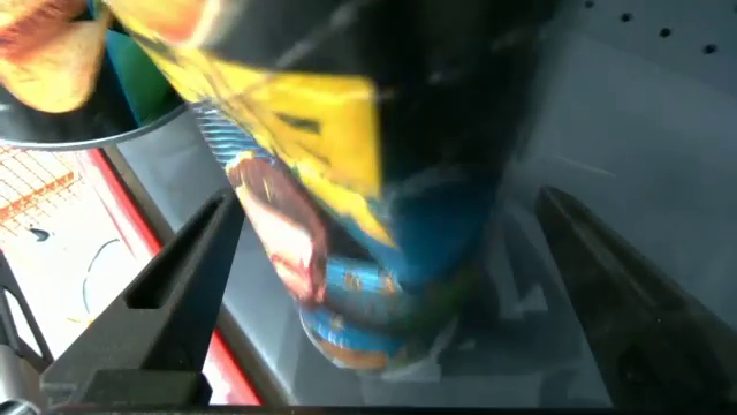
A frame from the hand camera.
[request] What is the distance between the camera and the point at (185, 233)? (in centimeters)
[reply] 9.2
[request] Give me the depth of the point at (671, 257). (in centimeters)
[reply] 19.0
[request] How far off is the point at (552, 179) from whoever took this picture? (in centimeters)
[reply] 21.9
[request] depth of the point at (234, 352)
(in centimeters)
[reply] 16.9
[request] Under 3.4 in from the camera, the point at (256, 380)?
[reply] no
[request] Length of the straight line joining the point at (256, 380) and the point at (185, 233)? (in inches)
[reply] 3.9
